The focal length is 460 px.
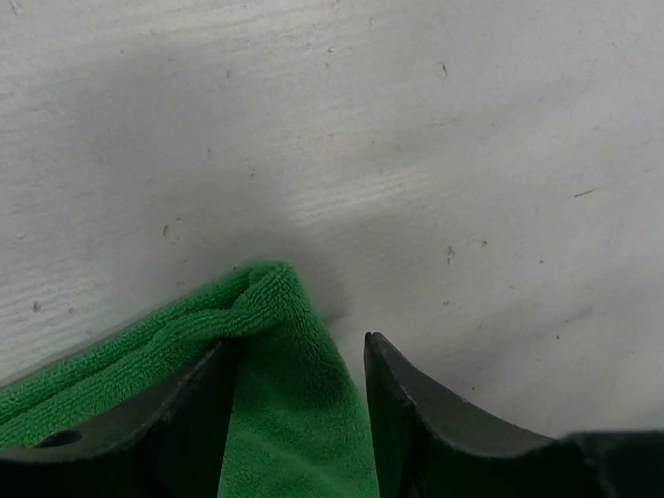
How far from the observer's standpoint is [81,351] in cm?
14.1

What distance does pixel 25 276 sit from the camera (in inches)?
5.09

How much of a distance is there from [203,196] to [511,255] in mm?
121

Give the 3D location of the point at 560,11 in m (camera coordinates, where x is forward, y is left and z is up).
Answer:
(0.156, -0.077, 0.080)

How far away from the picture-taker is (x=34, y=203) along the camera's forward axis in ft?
0.408

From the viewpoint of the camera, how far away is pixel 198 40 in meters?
0.125

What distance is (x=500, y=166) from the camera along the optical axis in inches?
6.62

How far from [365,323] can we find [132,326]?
0.266ft

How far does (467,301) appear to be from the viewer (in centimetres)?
18.3

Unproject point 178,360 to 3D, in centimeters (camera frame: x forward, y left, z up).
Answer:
(13.5, 4.6, -3.4)

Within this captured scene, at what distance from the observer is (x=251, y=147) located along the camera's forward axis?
138 mm

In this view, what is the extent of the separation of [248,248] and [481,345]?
11.0 cm

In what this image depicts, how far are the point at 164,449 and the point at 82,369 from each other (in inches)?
3.01

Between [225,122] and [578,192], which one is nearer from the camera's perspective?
[225,122]

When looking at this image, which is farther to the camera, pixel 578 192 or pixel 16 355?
pixel 578 192

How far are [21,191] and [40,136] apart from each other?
0.016m

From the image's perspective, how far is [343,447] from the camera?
163 millimetres

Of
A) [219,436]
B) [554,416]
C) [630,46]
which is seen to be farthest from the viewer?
[554,416]

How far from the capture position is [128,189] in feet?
0.430

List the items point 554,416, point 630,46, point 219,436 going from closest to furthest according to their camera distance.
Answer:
point 219,436
point 630,46
point 554,416

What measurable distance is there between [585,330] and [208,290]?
0.566 feet

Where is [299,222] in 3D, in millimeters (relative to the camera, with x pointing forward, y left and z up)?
(151, 11, 9)

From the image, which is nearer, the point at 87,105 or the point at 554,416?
the point at 87,105
